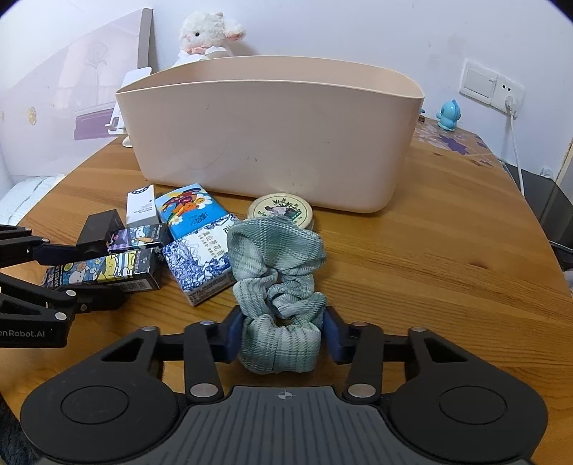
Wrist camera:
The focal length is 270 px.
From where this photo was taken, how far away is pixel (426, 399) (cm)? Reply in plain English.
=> The depth of pixel (426, 399) is 5.0 cm.
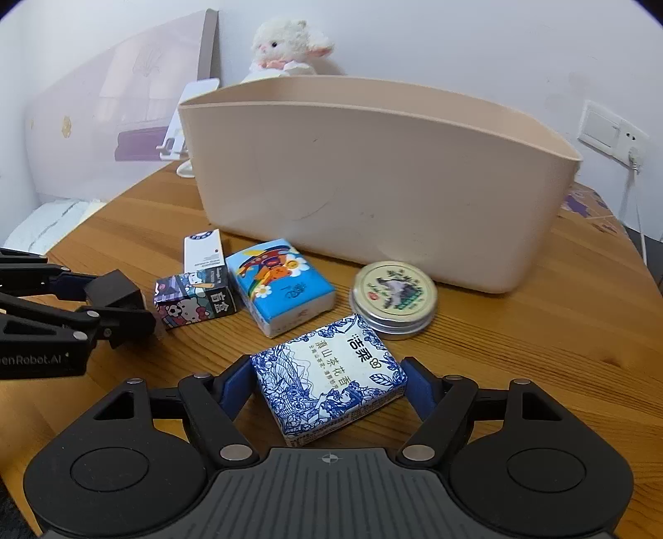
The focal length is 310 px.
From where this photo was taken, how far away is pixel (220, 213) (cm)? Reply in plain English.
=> The depth of pixel (220, 213) is 23.5 cm.
